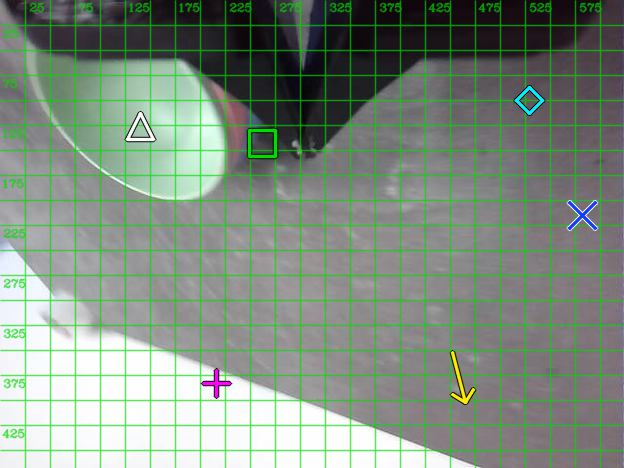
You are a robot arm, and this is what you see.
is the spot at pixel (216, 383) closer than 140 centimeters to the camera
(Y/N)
Y.

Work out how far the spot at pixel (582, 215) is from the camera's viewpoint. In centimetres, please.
Approximately 32.5 centimeters.

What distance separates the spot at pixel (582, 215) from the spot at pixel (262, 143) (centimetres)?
Approximately 27.4 centimeters.

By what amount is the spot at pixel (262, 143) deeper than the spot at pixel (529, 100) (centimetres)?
Approximately 13.8 centimeters.

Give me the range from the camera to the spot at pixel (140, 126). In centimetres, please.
Approximately 39.4 centimeters.

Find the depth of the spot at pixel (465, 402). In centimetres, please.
Approximately 56.5 centimeters.

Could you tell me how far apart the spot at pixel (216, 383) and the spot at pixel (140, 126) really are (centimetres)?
Approximately 64.0 centimeters.

